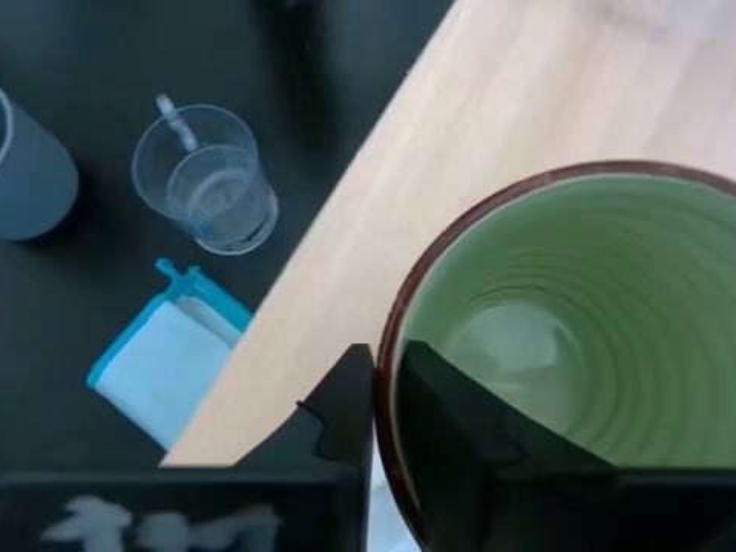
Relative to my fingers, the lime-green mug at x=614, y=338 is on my right.
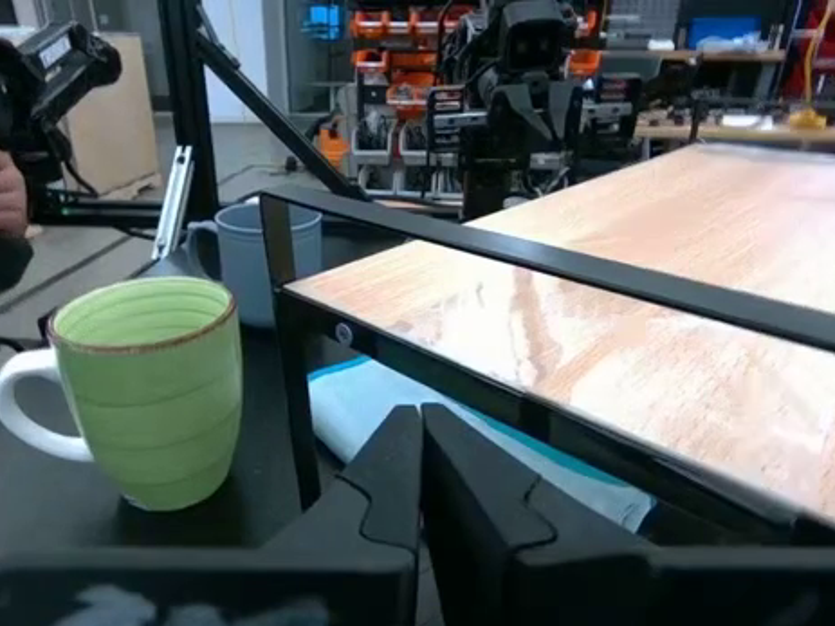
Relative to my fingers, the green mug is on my left.
